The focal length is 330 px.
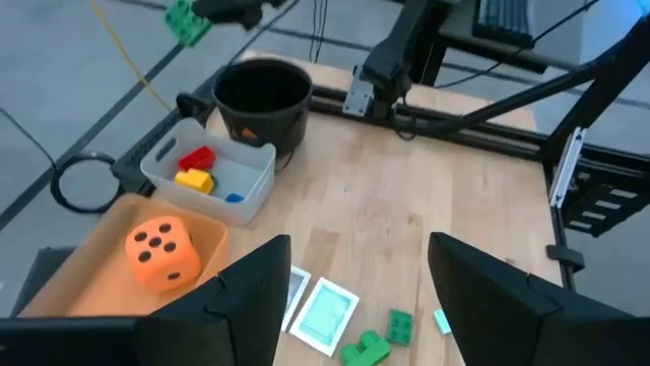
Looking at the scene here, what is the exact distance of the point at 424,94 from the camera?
2.622 ft

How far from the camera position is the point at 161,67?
2.16 metres

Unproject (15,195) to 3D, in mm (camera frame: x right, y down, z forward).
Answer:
(-1437, 43, 1500)

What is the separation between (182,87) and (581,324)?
90.06 inches

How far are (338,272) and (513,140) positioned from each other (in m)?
0.49

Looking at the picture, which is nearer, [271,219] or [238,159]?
[271,219]

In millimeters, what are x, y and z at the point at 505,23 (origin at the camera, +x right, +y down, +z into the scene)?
(453, -414, 831)

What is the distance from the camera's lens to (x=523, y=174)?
67.2cm

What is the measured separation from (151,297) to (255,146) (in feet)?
0.96

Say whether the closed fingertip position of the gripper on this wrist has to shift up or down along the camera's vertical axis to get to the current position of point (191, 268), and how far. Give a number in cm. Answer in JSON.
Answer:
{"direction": "down", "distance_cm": 10.0}

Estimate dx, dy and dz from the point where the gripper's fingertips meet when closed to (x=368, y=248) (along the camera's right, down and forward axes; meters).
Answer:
(0.058, 0.085, 0.444)

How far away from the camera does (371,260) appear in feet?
1.77

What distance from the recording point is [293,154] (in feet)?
2.13

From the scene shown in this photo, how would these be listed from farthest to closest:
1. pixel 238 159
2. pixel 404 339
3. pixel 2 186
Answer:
pixel 2 186
pixel 238 159
pixel 404 339

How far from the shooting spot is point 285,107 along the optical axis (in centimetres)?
69.1

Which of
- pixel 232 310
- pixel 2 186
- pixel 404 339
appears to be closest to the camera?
pixel 232 310

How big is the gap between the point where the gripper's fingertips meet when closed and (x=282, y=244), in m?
0.03

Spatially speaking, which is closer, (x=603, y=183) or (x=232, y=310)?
(x=232, y=310)

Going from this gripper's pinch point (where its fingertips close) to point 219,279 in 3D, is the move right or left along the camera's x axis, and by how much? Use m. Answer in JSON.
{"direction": "left", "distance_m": 0.034}

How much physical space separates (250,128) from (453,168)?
0.41 metres

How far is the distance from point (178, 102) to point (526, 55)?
0.85m

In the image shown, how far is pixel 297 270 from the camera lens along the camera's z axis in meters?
0.50

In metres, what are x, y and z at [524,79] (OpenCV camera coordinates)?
(1.328, -0.718, 2.198)

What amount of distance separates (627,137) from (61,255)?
2.86 meters

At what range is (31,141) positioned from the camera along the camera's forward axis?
170.1cm

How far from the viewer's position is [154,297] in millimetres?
485
